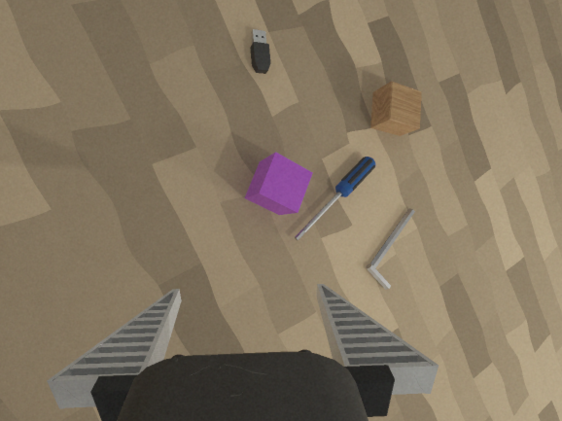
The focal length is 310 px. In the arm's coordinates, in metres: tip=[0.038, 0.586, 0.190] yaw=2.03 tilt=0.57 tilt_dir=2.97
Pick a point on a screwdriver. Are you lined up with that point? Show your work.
Screwdriver: pixel (344, 188)
Where the gripper would land: (202, 266)
Offset right in the image ≈ 0.127 m
Offset up in the image ≈ 0.062 m
Image right, in the arm's axes = (cos(yaw), sin(yaw)) = (cos(2.03), sin(2.03)) = (-0.443, 0.896)
Image up, in the arm's axes = (-sin(yaw), cos(yaw)) = (-0.896, -0.443)
Move = offset right × image right + offset up × image up = 0.127 × (-0.443, 0.896) + 0.062 × (-0.896, -0.443) = (-0.112, 0.086) m
Goal = tip + move = (0.038, 0.586) + (-0.112, 0.086) = (-0.074, 0.672) m
Distance to move = √((-0.112)² + 0.086²) = 0.141 m
Lined up (within 0.02 m)? 0.141 ≥ 0.02, so no
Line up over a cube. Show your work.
Cube: pixel (279, 185)
Where the gripper would land: (202, 266)
Offset right in the image ≈ 0.053 m
Offset up in the image ≈ 0.061 m
Image right, in the arm's axes = (cos(yaw), sin(yaw)) = (cos(2.03), sin(2.03)) = (-0.443, 0.896)
Image up, in the arm's axes = (-sin(yaw), cos(yaw)) = (-0.896, -0.443)
Move = offset right × image right + offset up × image up = 0.053 × (-0.443, 0.896) + 0.061 × (-0.896, -0.443) = (-0.078, 0.020) m
Goal = tip + move = (0.038, 0.586) + (-0.078, 0.020) = (-0.040, 0.606) m
Distance to move = √((-0.078)² + 0.020²) = 0.081 m
Lined up to begin with (within 0.02 m)? 0.081 ≥ 0.02, so no
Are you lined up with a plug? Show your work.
Plug: pixel (260, 52)
Where the gripper would land: (202, 266)
Offset right in the image ≈ 0.051 m
Offset up in the image ≈ 0.177 m
Image right, in the arm's axes = (cos(yaw), sin(yaw)) = (cos(2.03), sin(2.03)) = (-0.443, 0.896)
Image up, in the arm's axes = (-sin(yaw), cos(yaw)) = (-0.896, -0.443)
Move = offset right × image right + offset up × image up = 0.051 × (-0.443, 0.896) + 0.177 × (-0.896, -0.443) = (-0.181, -0.033) m
Goal = tip + move = (0.038, 0.586) + (-0.181, -0.033) = (-0.143, 0.553) m
Distance to move = √((-0.181)² + (-0.033)²) = 0.184 m
Lined up (within 0.02 m)? 0.184 ≥ 0.02, so no
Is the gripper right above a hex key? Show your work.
Hex key: pixel (385, 249)
Where the gripper would land: (202, 266)
Offset right in the image ≈ 0.179 m
Offset up in the image ≈ 0.004 m
Image right, in the arm's axes = (cos(yaw), sin(yaw)) = (cos(2.03), sin(2.03)) = (-0.443, 0.896)
Image up, in the arm's axes = (-sin(yaw), cos(yaw)) = (-0.896, -0.443)
Move = offset right × image right + offset up × image up = 0.179 × (-0.443, 0.896) + 0.004 × (-0.896, -0.443) = (-0.083, 0.159) m
Goal = tip + move = (0.038, 0.586) + (-0.083, 0.159) = (-0.045, 0.745) m
Distance to move = √((-0.083)² + 0.159²) = 0.179 m
Lined up (within 0.02 m)? 0.179 ≥ 0.02, so no
